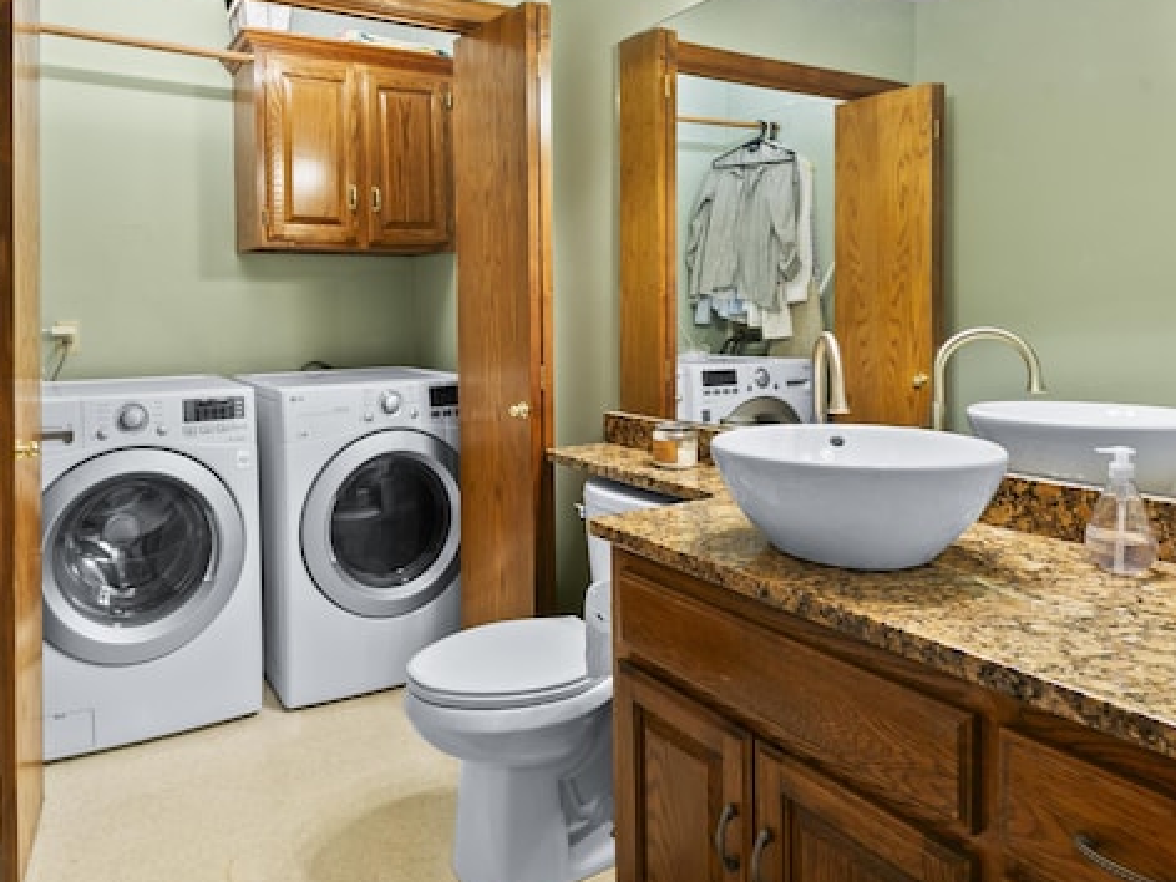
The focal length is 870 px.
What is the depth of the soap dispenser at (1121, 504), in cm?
117.5
